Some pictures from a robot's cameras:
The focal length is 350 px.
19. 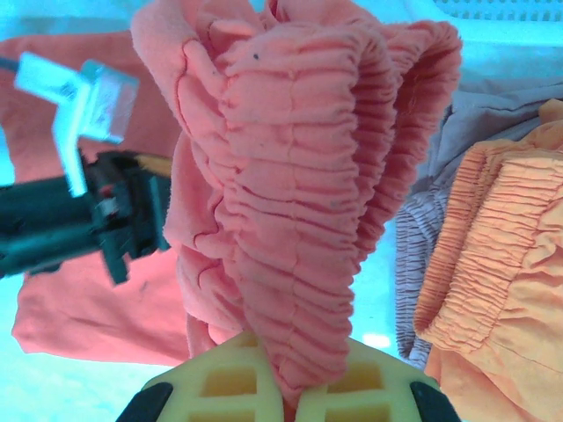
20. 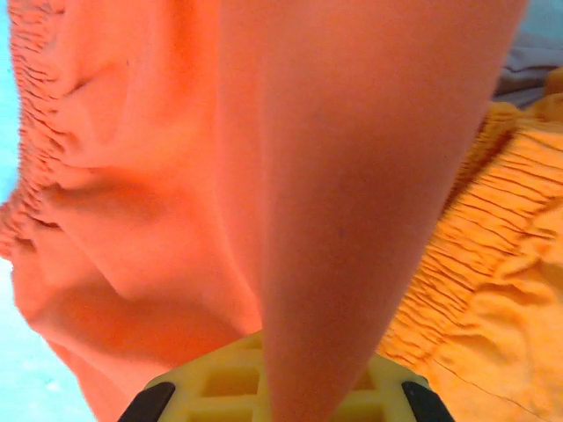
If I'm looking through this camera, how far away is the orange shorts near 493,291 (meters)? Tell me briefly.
Close to 0.184m.

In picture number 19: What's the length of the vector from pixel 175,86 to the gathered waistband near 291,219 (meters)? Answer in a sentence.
My estimate is 0.040m.

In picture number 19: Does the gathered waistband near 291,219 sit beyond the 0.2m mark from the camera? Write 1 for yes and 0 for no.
0

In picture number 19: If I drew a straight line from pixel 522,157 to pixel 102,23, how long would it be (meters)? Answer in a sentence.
That's roughly 0.366m.

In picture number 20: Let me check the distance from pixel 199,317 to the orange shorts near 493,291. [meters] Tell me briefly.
About 0.162m, straight-line.

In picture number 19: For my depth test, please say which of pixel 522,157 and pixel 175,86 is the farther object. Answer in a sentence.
Pixel 522,157 is the farther one.

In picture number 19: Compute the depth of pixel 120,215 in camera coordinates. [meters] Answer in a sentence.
Its depth is about 0.211m.

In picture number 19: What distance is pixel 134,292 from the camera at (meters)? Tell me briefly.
0.349m from the camera.

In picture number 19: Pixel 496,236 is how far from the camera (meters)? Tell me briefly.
About 0.238m from the camera.

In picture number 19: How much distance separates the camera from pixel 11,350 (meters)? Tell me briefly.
Approximately 0.376m.

